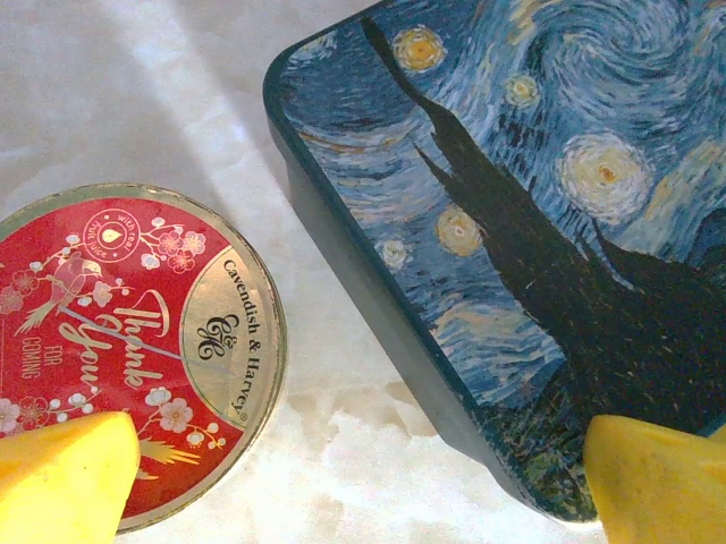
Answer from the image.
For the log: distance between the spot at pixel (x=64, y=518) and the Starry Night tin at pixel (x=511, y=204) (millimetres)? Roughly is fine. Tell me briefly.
About 107 millimetres apart.
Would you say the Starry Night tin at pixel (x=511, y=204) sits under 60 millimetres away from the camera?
Nope.
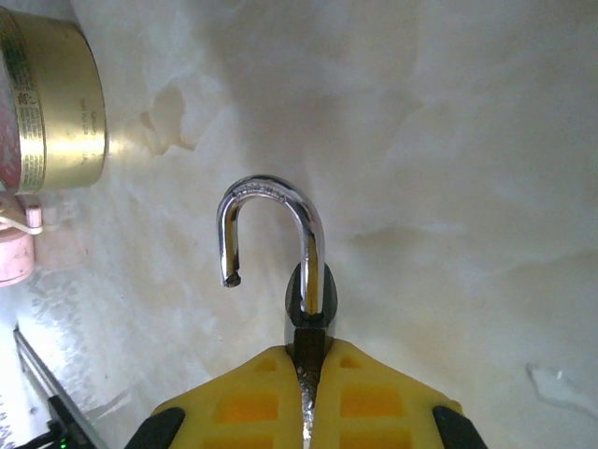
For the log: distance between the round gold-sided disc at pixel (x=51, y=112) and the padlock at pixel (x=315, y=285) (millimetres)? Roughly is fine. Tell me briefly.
About 170 millimetres apart.
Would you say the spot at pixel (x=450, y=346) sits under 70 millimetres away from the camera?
Nope.
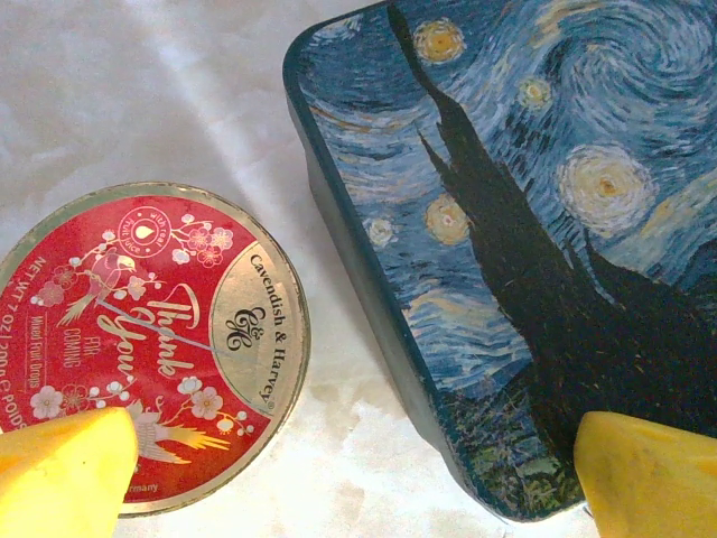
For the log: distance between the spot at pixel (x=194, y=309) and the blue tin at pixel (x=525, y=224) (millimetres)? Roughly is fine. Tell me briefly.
About 96 millimetres apart.
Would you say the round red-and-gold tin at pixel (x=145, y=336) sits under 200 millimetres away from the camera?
Yep.
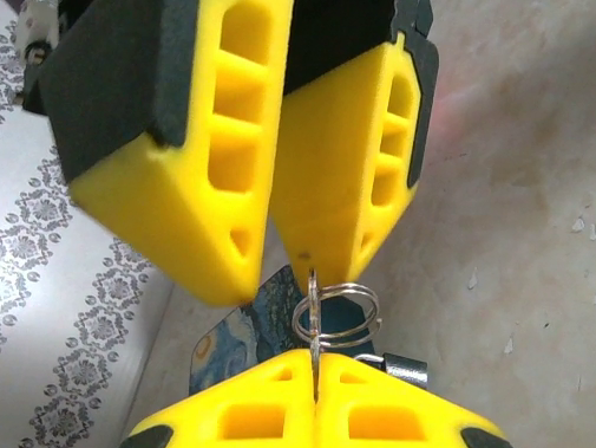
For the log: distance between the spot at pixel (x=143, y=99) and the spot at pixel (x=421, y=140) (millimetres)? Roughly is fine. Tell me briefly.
About 78 millimetres apart.
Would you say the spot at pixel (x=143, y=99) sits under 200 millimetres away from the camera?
Yep.
